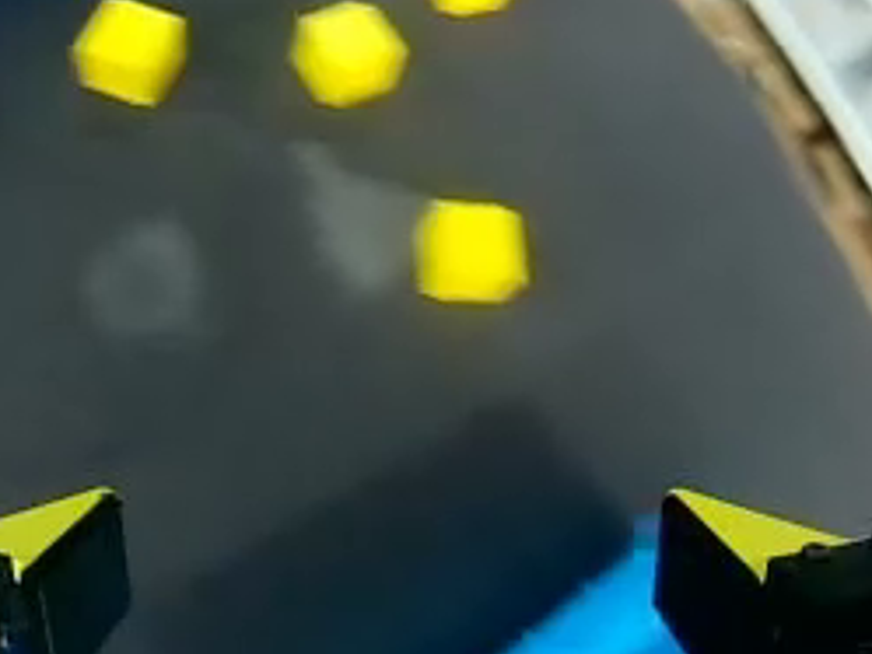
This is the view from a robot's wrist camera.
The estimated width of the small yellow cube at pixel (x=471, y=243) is 4.4cm.
